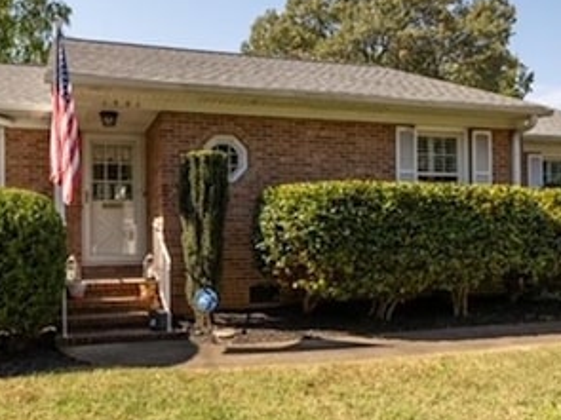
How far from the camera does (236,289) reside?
31.9ft

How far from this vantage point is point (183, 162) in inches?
336

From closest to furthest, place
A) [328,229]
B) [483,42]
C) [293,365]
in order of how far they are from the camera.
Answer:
[293,365] → [328,229] → [483,42]

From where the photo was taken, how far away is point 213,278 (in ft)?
26.7

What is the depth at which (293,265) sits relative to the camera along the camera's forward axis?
28.2 ft

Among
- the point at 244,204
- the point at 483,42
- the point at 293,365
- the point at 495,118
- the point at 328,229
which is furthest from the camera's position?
the point at 483,42

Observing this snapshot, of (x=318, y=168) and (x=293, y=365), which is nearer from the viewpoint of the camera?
(x=293, y=365)

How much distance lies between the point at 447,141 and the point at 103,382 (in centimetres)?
871

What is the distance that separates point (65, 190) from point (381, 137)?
19.8 feet

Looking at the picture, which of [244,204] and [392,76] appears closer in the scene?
[244,204]

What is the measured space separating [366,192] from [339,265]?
3.52 feet

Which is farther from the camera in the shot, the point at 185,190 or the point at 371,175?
the point at 371,175

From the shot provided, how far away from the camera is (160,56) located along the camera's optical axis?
1234 centimetres

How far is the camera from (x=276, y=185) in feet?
33.0

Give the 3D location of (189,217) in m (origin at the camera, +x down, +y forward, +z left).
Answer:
(0.11, 8.34, 1.26)

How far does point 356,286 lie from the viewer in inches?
338

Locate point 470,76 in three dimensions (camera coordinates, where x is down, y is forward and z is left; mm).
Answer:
(-6816, 34980, -9700)

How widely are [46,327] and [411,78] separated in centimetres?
1003

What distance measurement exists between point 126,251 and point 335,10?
29.3 metres

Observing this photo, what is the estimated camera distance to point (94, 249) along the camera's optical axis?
10521 millimetres

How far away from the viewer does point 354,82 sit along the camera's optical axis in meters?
12.4

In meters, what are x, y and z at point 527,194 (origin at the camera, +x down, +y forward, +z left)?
(-0.18, 9.98, -3.65)

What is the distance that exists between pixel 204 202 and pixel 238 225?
182 centimetres
